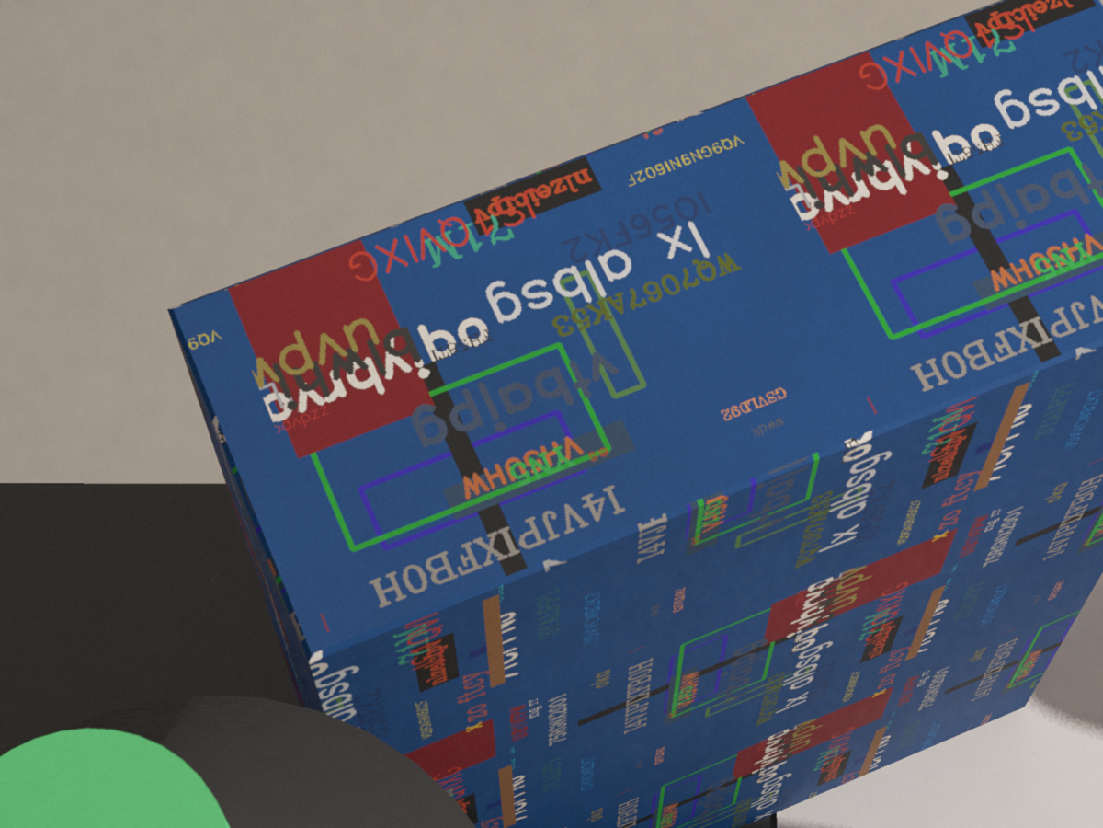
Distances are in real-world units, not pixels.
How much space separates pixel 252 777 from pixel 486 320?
103 millimetres

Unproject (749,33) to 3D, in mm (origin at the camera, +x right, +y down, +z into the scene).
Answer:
(149, -285, 1758)

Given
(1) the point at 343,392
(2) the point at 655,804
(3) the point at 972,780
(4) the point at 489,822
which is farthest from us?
(3) the point at 972,780

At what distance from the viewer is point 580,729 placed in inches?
16.53

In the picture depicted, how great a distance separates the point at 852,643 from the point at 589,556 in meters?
0.115

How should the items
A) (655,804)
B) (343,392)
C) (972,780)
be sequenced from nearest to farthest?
(343,392) → (655,804) → (972,780)

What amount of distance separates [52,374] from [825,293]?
1.342 meters

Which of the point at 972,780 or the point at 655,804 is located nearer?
the point at 655,804

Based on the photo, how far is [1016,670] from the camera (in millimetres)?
519

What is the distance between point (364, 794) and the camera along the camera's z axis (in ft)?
0.955

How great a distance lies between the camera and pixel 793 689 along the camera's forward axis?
17.95 inches

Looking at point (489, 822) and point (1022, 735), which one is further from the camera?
point (1022, 735)

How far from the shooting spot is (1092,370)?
1.192 feet

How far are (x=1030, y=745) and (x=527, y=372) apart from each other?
0.246 metres

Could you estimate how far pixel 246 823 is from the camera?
26.0 cm

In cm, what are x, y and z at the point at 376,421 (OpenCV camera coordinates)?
(-2.6, 0.1, 35.0)

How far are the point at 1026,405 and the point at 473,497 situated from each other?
89 millimetres

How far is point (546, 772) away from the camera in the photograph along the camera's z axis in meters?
0.435

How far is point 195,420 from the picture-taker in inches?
64.02

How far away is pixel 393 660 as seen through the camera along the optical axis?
1.143ft

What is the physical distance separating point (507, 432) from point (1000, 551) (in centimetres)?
12.3

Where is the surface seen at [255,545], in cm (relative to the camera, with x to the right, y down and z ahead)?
(-4.8, 2.1, 38.3)
